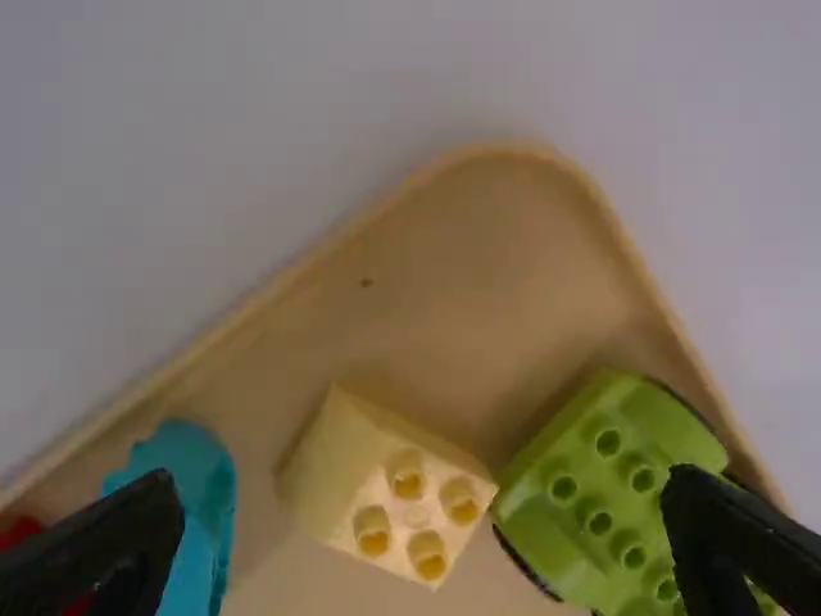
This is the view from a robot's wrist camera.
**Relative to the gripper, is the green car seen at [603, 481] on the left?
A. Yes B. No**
B.

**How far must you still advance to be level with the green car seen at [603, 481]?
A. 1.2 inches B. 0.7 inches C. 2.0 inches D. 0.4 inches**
A.

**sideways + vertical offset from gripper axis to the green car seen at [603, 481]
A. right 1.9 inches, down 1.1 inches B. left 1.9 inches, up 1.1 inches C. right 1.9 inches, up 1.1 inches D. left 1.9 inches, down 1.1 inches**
A.

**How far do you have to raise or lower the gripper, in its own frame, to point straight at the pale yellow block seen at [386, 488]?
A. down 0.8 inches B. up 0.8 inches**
A.

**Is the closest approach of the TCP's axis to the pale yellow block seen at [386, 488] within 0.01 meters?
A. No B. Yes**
A.

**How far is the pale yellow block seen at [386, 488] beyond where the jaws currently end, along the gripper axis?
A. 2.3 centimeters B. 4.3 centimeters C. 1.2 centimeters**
A.

